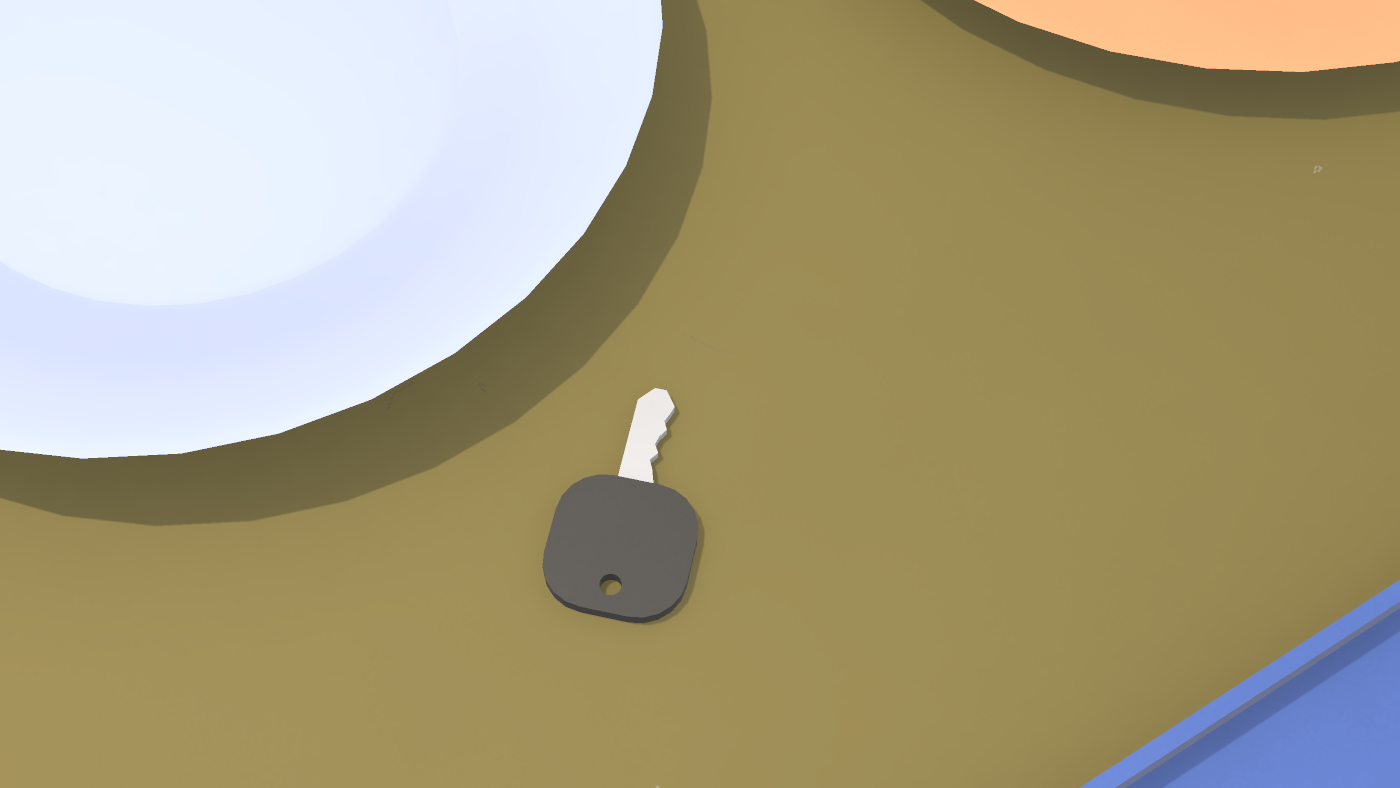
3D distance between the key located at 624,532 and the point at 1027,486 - 0.074 m
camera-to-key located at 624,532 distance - 0.339 m
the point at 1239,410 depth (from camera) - 0.355 m
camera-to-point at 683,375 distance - 0.357 m
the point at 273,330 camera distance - 0.349 m
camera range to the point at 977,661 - 0.332 m
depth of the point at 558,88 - 0.369 m
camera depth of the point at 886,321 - 0.363 m
